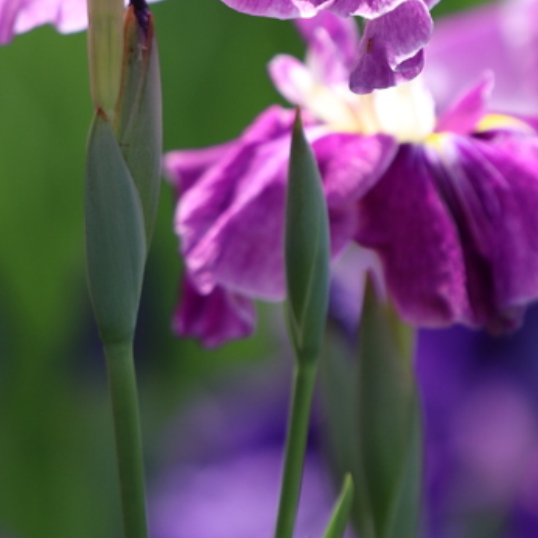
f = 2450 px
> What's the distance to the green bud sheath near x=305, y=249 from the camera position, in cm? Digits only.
52.3
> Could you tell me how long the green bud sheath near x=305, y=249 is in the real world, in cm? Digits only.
5.3
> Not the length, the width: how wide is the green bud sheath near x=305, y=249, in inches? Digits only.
0.3
